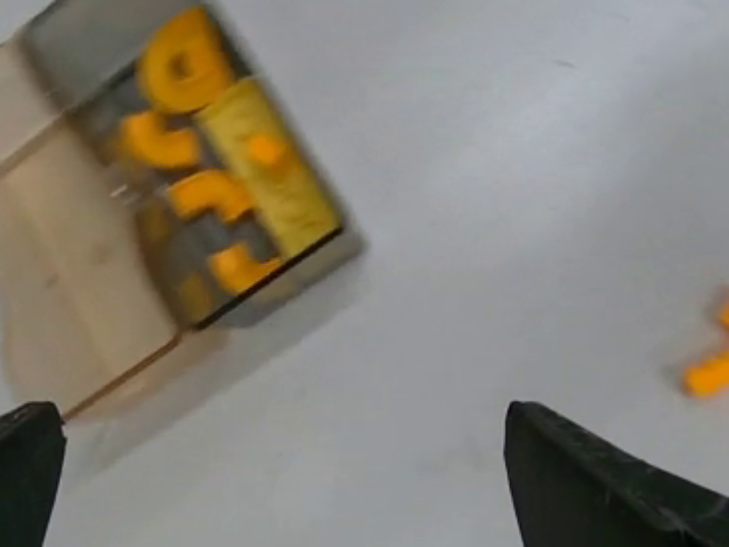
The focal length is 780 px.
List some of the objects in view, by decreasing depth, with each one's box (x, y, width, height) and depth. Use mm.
1. orange curved piece: [140, 8, 96, 106]; 379 mm
2. orange curved piece: [122, 110, 78, 60]; 378 mm
3. orange curved piece: [168, 170, 86, 54]; 371 mm
4. orange curved piece: [208, 242, 74, 51]; 365 mm
5. yellow rectangular block: [196, 78, 146, 182]; 362 mm

